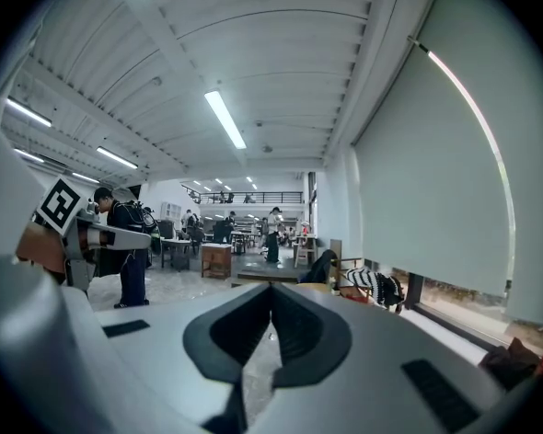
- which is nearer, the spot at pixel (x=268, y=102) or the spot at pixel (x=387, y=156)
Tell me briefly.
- The nearer one is the spot at pixel (x=387, y=156).
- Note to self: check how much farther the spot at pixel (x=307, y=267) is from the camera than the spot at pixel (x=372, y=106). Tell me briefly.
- Looks like 2.06 meters.
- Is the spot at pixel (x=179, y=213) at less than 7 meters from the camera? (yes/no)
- Yes.
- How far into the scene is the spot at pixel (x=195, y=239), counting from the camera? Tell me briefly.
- Roughly 4.08 meters from the viewpoint.
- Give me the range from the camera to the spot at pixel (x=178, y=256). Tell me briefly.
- Approximately 3.32 meters.
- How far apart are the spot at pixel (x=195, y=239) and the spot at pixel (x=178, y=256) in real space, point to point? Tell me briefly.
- Just about 0.86 meters.
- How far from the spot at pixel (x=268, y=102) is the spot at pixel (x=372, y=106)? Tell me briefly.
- 1.40 meters
